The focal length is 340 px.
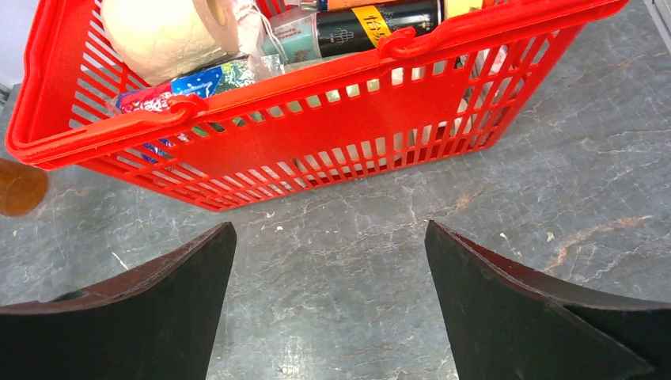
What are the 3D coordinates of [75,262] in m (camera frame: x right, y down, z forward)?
(-0.379, 0.105, 0.494)

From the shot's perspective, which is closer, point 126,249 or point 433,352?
point 433,352

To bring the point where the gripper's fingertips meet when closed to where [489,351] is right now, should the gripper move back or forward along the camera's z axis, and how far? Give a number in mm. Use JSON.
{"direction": "back", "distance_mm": 60}

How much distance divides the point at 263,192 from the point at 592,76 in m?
0.439

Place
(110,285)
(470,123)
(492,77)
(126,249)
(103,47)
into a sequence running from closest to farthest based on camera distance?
(110,285) < (492,77) < (470,123) < (103,47) < (126,249)

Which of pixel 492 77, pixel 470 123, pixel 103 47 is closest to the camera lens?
pixel 492 77

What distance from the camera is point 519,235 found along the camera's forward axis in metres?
0.375

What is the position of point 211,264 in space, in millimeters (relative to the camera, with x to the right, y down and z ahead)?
(-43, 26, 120)

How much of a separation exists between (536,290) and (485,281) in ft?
0.055

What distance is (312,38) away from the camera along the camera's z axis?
0.407 m

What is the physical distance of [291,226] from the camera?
440 millimetres

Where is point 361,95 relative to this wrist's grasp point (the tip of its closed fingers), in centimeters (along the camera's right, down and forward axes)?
(2.3, -9.1, 11.2)

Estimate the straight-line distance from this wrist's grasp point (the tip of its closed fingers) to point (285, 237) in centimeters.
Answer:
29.6

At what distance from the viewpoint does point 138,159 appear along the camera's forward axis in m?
0.297

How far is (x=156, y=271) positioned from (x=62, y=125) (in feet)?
0.909

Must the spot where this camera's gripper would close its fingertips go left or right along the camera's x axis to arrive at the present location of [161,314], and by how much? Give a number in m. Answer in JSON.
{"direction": "left", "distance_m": 0.042}

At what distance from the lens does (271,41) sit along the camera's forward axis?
45.5 centimetres

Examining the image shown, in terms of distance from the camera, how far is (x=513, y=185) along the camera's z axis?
0.398 metres

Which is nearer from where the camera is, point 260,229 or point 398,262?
point 398,262

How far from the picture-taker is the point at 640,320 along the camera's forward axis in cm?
4.6

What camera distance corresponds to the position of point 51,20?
31.1cm

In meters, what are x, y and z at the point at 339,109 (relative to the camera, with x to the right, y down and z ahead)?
(0.005, -0.065, 0.275)

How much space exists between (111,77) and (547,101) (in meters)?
0.515

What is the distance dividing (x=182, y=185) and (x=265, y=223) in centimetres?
12.4

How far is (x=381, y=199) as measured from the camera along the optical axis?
427 millimetres

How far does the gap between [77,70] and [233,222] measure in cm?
23.7
